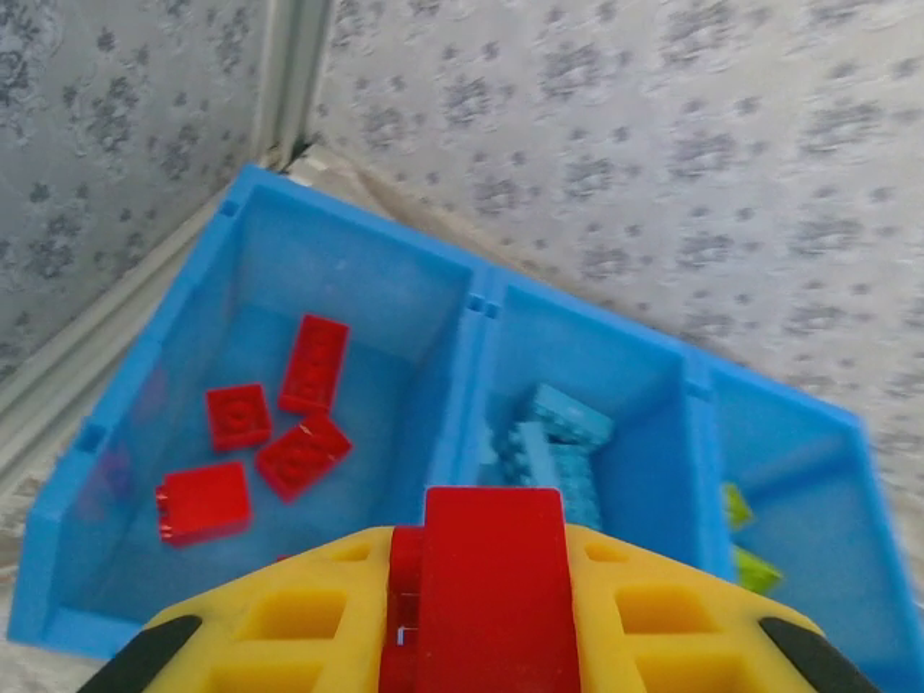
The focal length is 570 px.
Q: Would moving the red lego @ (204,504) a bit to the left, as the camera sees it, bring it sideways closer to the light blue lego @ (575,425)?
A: no
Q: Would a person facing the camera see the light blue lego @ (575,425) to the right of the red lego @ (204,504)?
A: no
